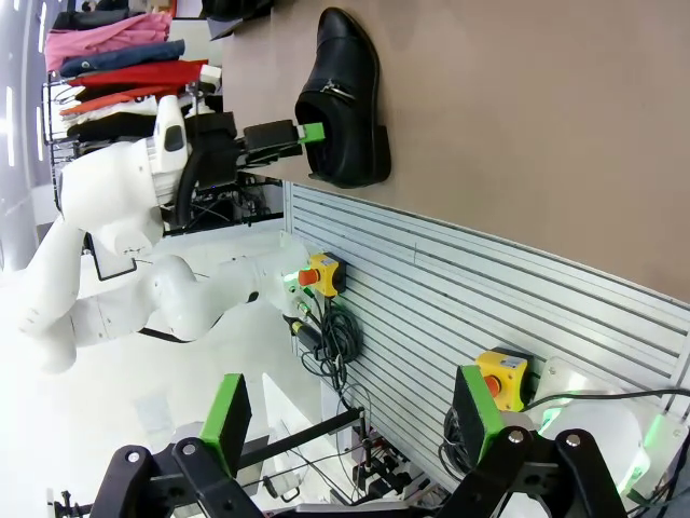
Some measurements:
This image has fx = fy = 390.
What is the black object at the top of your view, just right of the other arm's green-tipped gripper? It is a black leather shoe.
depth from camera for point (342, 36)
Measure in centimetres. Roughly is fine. Roughly 46 centimetres from the viewpoint.
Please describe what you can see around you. A brown surface borders a grooved metal panel, and a black item of footwear lies on it near a white robot arm. Folded clothes are stacked in the background, and yellow boxes with red buttons sit near some black cables. Two black gripper fingers with green pads reach in from the bottom of the view.
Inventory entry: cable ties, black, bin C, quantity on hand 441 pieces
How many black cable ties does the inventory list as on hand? The inventory lists 441 pieces on hand.
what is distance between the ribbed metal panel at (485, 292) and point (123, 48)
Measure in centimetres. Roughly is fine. 195 centimetres or so.
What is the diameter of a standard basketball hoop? A standard basketball hoop is 18 inches, or about 46 centimetres, in diameter.
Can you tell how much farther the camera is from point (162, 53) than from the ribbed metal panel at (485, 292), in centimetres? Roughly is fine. Point (162, 53) is 100 centimetres farther back.
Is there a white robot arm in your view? Yes, there is.
